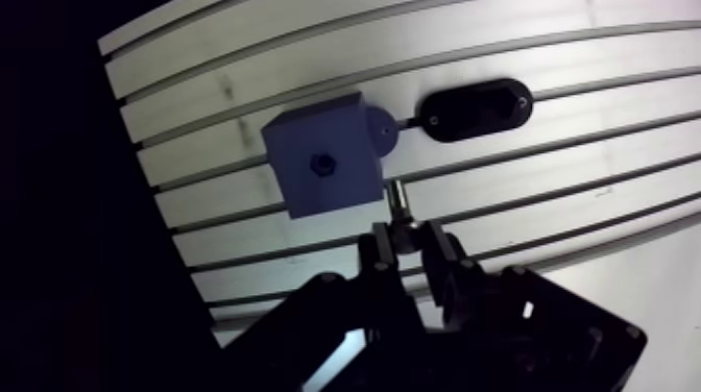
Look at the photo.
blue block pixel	(312, 136)
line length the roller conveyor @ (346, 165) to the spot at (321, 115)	Can't see any roller conveyor.
